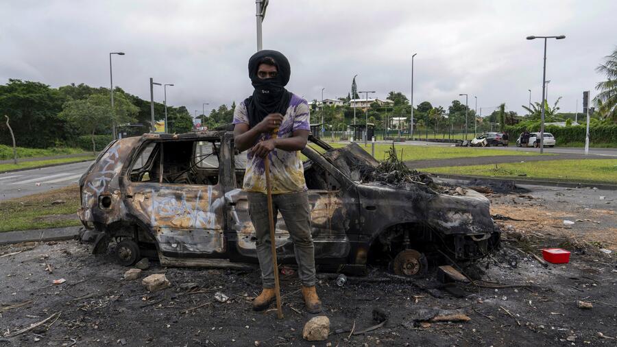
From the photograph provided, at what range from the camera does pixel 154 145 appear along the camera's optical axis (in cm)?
498

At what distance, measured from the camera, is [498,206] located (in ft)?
25.6

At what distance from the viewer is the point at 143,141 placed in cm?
455

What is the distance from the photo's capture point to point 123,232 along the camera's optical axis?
448cm

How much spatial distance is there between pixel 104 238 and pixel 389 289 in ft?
10.4

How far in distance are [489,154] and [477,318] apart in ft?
70.5

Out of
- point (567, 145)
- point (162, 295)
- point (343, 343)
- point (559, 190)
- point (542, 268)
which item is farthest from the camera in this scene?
point (567, 145)

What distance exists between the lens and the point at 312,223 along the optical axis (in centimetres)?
389

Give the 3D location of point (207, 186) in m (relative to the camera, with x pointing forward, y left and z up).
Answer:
(4.18, 1.06, -0.14)

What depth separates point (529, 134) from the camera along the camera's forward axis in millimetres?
35625

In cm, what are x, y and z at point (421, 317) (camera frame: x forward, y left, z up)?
(322, -92, -117)

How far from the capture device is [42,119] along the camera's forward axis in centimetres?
3822

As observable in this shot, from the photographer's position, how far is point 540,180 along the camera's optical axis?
1150cm

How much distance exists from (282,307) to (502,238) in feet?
10.9

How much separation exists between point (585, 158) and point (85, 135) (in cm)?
4457

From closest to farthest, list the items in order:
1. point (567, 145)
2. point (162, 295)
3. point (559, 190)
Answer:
1. point (162, 295)
2. point (559, 190)
3. point (567, 145)

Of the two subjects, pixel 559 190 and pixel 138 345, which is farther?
pixel 559 190

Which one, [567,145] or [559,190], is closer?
[559,190]

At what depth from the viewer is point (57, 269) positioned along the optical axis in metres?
4.54

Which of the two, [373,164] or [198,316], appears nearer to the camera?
[198,316]

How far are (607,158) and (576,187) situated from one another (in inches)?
425

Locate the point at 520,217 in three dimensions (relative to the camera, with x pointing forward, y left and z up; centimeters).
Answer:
(682, -364, -75)

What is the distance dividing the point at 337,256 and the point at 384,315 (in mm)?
843
